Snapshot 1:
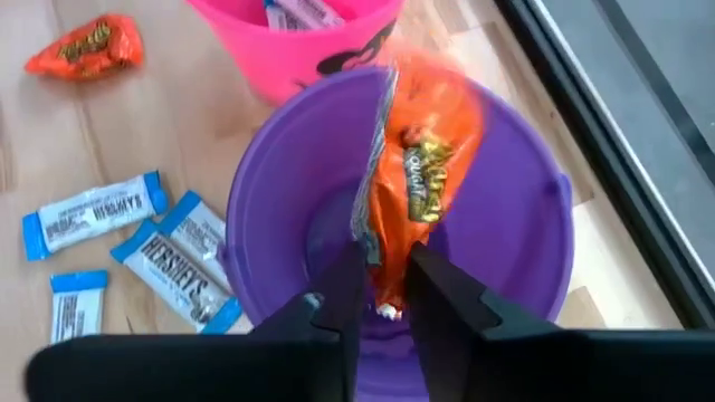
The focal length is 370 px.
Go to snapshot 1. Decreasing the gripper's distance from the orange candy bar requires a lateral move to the left.
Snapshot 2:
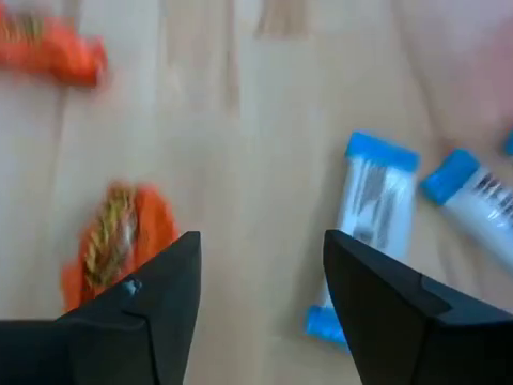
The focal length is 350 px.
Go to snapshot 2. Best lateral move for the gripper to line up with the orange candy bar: left.
